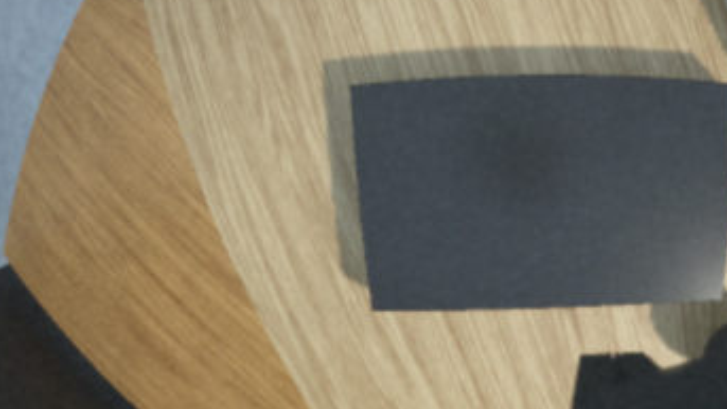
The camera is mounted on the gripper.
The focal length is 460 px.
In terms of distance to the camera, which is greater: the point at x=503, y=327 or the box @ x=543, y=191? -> point at x=503, y=327
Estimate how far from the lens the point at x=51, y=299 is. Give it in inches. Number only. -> 18.6
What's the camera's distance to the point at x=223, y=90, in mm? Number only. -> 349
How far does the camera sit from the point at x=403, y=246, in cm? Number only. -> 30.6
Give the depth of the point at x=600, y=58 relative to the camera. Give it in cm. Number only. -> 26.9
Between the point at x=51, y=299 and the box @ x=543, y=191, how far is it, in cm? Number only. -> 54.8
